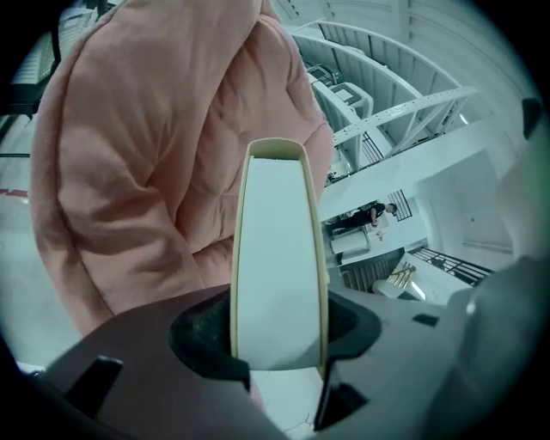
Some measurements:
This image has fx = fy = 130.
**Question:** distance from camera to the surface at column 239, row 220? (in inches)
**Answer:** 3.9in

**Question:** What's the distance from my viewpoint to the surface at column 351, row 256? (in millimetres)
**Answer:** 2482mm

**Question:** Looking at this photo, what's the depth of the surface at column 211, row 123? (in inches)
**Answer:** 6.3in

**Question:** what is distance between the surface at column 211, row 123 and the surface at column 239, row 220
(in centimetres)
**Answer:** 17.4cm

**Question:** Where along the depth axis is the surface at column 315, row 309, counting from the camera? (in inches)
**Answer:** 2.9in

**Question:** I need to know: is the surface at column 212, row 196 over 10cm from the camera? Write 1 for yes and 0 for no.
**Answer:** 1

